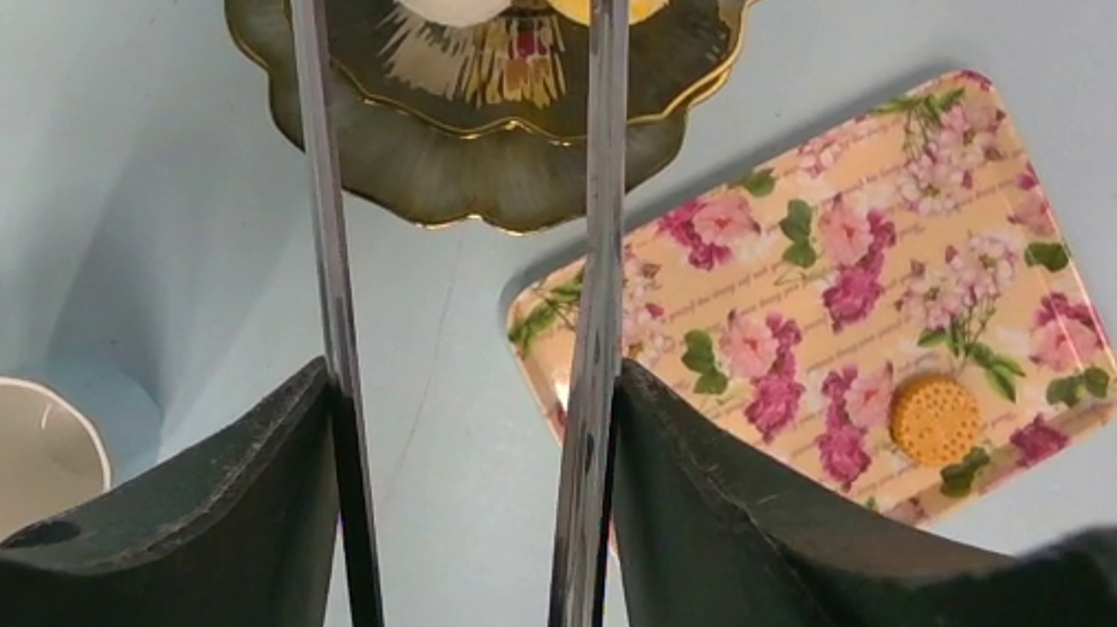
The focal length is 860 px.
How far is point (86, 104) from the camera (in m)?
0.420
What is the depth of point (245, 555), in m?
0.084
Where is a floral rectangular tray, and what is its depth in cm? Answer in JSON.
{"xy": [893, 249], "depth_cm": 46.2}
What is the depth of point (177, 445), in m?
0.429
